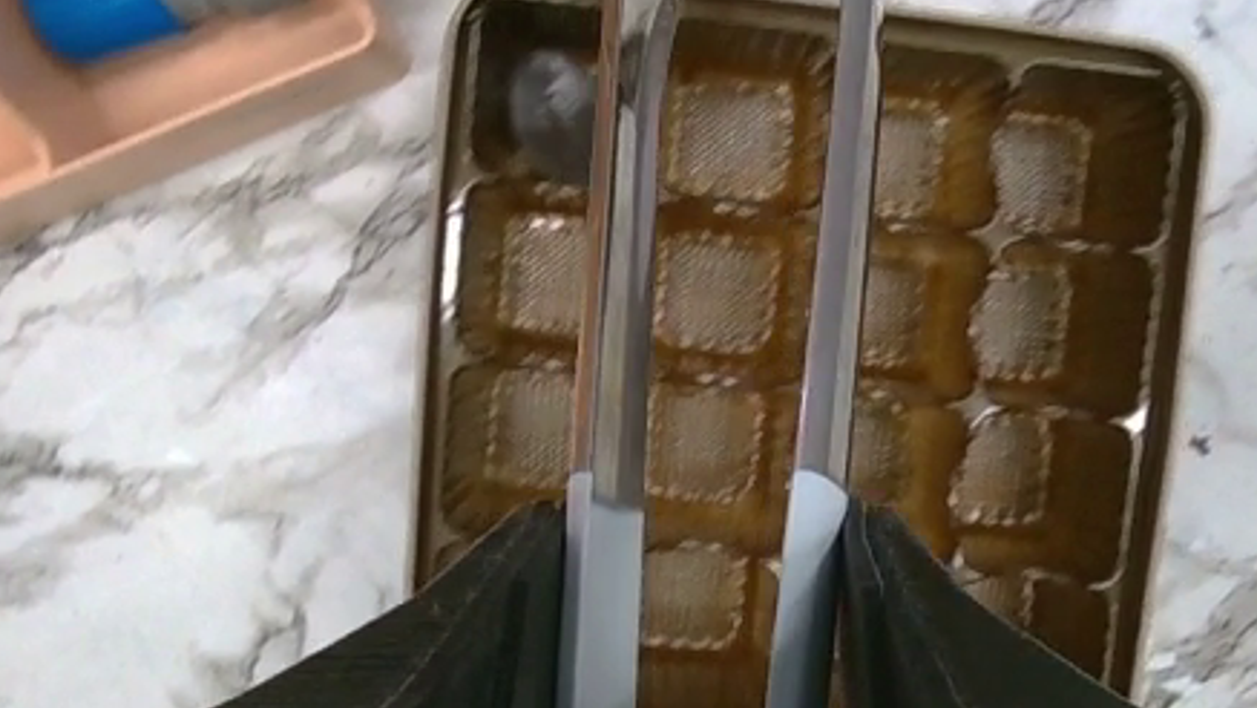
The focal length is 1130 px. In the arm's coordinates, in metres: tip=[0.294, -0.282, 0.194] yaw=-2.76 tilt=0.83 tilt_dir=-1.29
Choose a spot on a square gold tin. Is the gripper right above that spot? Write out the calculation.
Square gold tin: pixel (1065, 332)
Where the gripper would land: (670, 424)
Offset right in the picture ≈ 0.114 m
Offset up in the picture ≈ 0.026 m
Picture right, in the arm's axes = (cos(yaw), sin(yaw)) = (cos(-2.76), sin(-2.76)) = (-0.928, -0.372)
Picture up, in the arm's axes = (-sin(yaw), cos(yaw)) = (0.372, -0.928)
Move = offset right · picture right + offset up · picture up = 0.114 · (-0.928, -0.372) + 0.026 · (0.372, -0.928) = (-0.096, -0.067) m
Target = tip + move = (0.294, -0.282) + (-0.096, -0.067) = (0.198, -0.349) m
Distance to move = √((-0.096)² + (-0.067)²) = 0.117 m
Lined up (within 0.02 m)? 0.117 ≥ 0.02, so no
